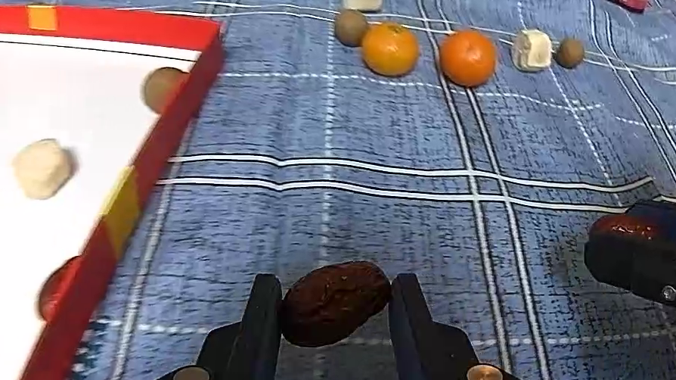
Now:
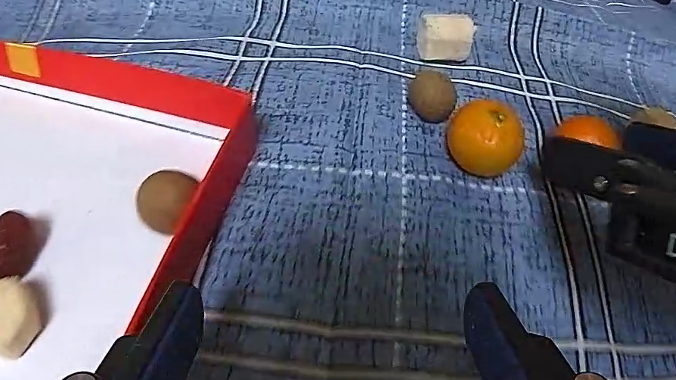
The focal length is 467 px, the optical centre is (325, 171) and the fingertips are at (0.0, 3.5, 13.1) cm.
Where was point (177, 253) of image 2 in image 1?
[167, 123]
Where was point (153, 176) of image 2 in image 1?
[155, 72]
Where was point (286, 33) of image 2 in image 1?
out of view
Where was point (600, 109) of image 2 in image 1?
[490, 37]
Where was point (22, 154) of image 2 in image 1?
[44, 82]
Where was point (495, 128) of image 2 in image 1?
[394, 37]
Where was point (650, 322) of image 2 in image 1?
[532, 165]
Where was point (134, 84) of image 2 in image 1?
[135, 25]
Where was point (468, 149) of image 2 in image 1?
[375, 53]
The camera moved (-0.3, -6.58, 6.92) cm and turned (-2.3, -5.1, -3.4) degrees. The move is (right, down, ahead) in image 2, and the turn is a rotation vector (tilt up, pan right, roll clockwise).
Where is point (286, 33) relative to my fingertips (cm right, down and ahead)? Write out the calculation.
Same point in image 1: out of view, so can't triangulate
Depth: about 25.6 cm
Right of the camera: about -2.3 cm
Down from the camera: about -7.8 cm
Offset = (right, down, depth) - fingertips = (-2.3, -7.8, 25.6) - (0.0, 3.5, 13.1) = (-2.3, -11.3, 12.5) cm
Between the fingers? no
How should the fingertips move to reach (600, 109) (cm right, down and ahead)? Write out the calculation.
Same point in image 1: (490, 37)
Lens distortion: large, but it mostly cancels out here
Without the rotation = (490, 37) rotated by (2.3, 5.1, 3.4) degrees = (550, 23)
Shift in y = 23 - 109 = -86 px
Pixels from centre = 23 - 171 = -148 px
Depth = (focal length * move down - pixels from centre * move ahead) / shift = (467 * (-6.58) - (-148) * 6.92) / (-86) = (-3072.86 - (-1024.16)) / (-86) = -2048.7 / (-86) = 23.8 cm
Right of the camera: about 16.1 cm
Down from the camera: about -3.7 cm
Offset = (right, down, depth) - fingertips = (16.1, -3.7, 23.8) - (0.0, 3.5, 13.1) = (16.1, -7.2, 10.7) cm
Between the fingers? no
